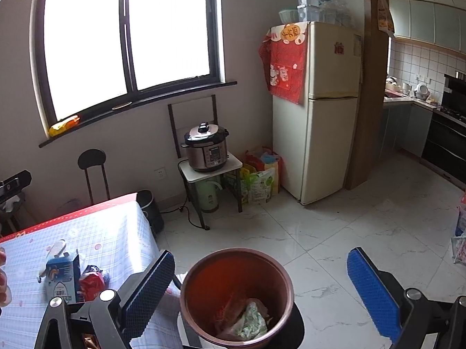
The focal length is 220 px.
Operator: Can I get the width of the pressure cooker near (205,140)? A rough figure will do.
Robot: Probably around 0.3 m.
